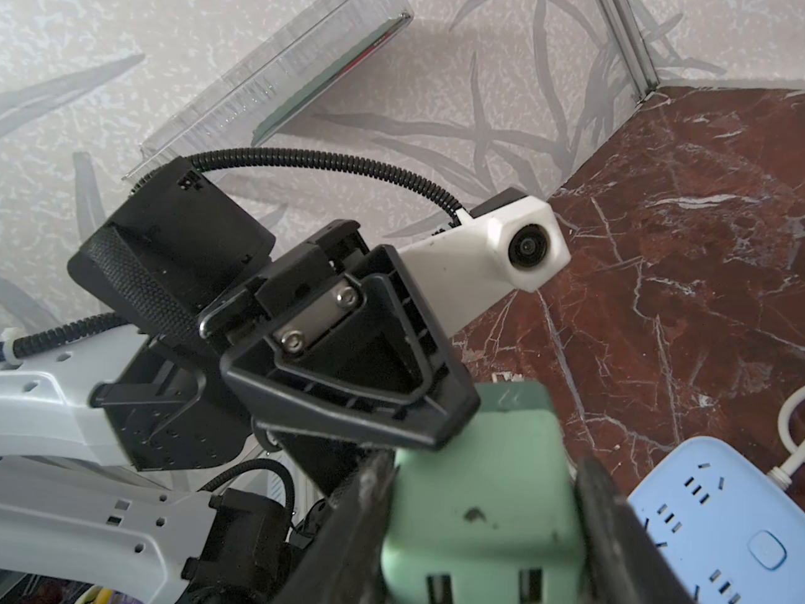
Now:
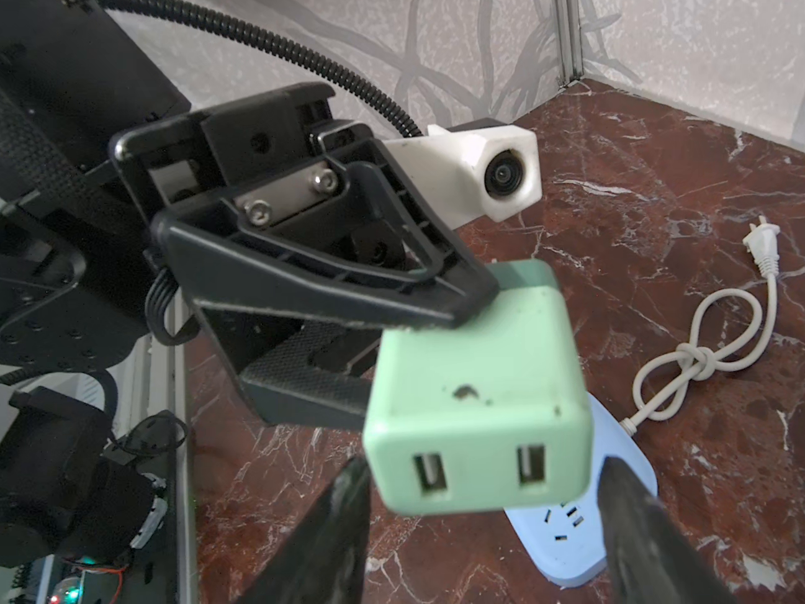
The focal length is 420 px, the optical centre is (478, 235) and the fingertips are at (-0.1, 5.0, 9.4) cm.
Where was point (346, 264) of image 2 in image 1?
[354, 388]
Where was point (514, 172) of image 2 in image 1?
[539, 242]
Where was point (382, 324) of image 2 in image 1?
[387, 445]
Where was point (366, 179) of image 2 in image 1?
[379, 289]
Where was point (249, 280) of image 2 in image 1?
[286, 409]
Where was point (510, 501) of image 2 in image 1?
out of view
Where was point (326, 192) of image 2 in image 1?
[349, 306]
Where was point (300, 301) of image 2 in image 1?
[323, 425]
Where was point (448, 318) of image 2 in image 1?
[430, 442]
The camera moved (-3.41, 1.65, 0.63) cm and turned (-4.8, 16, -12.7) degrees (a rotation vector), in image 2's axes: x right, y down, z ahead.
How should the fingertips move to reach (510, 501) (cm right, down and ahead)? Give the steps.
In image 1: out of view, so can't triangulate
Depth by eye ~ 7.8 cm
Right of the camera ~ 0.6 cm
Down from the camera ~ 4.6 cm
Offset = (right, down, depth) - fingertips = (0.6, 4.6, 7.8) - (-0.1, 5.0, 9.4) = (0.7, -0.4, -1.6) cm
Would the fingertips close on that exact spot? maybe
